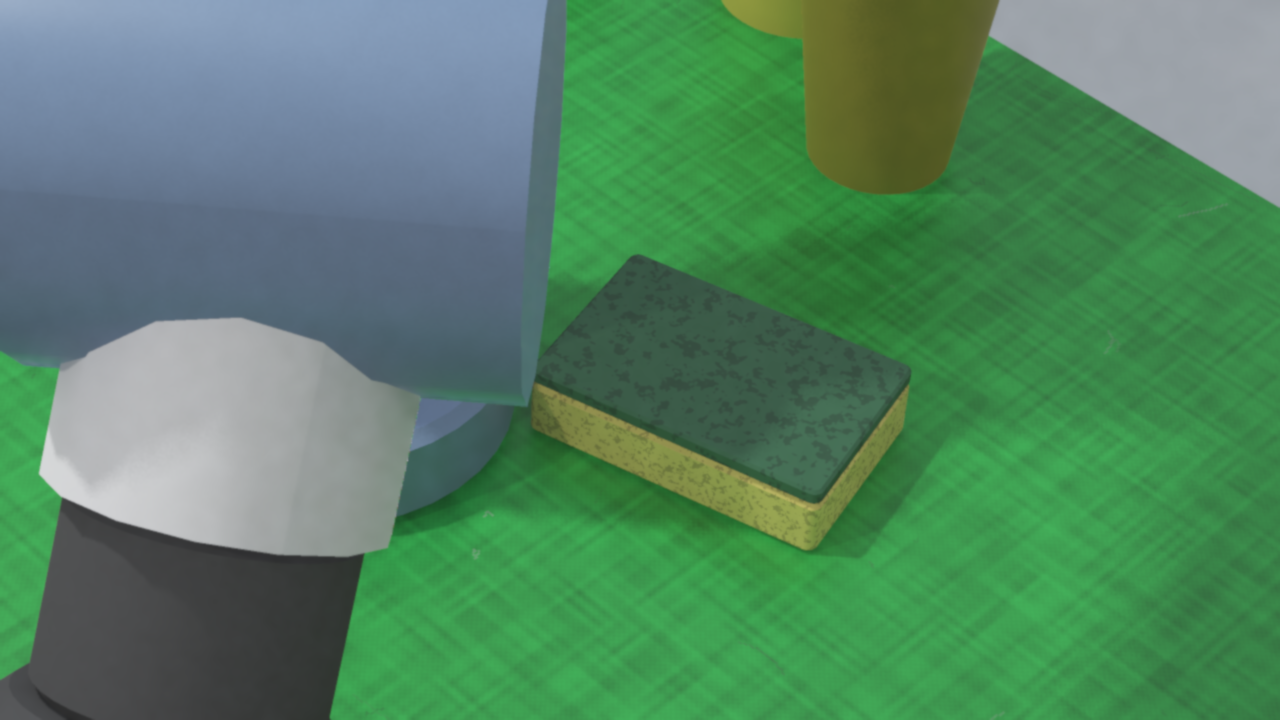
Question: Please tell me the depth of pixel (x=411, y=460) as seen from the camera. Tell me briefly.
Answer: About 83.9 centimeters from the camera.

Question: Please tell me the depth of the sponge @ (x=721, y=399) as seen from the camera. Tell me briefly.
Answer: About 86.3 centimeters from the camera.

Question: Please tell me the depth of pixel (x=977, y=63) as seen from the camera. Tell me briefly.
Answer: About 95.6 centimeters from the camera.

